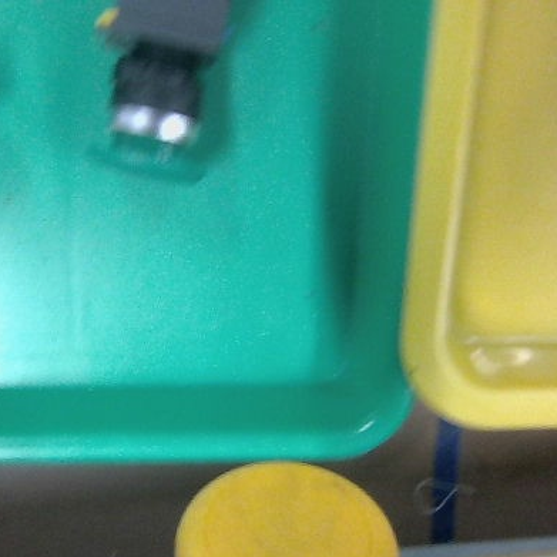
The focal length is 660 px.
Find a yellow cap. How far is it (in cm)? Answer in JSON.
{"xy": [287, 556], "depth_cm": 11.7}
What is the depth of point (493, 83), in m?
0.229
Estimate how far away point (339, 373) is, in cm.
25.4
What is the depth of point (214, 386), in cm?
25.6
